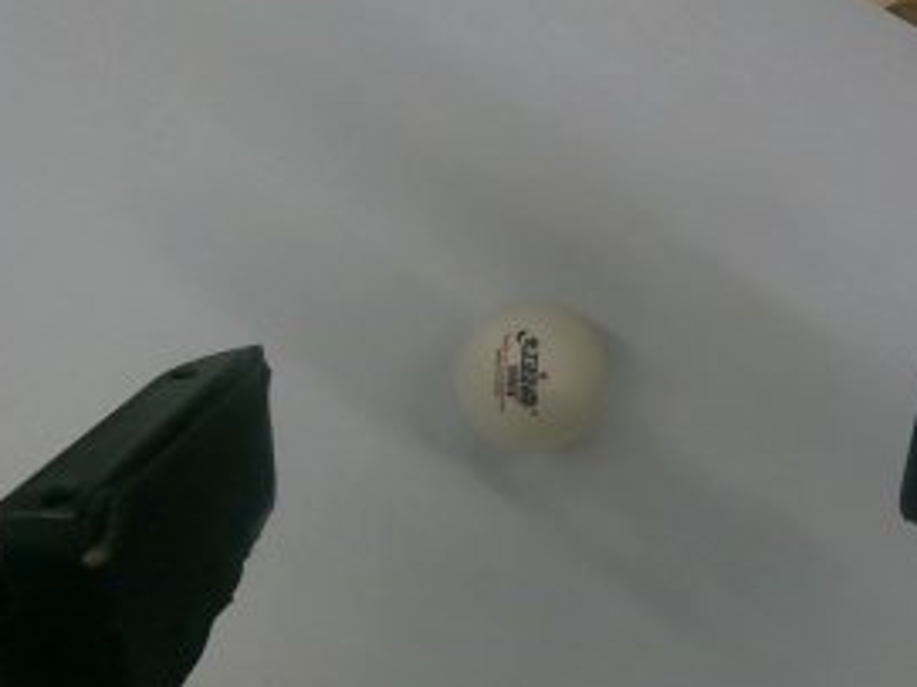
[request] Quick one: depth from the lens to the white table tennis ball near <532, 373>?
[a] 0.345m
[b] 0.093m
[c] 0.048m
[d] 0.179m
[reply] d
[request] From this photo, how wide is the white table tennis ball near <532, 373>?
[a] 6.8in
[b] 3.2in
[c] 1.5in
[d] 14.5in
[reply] c
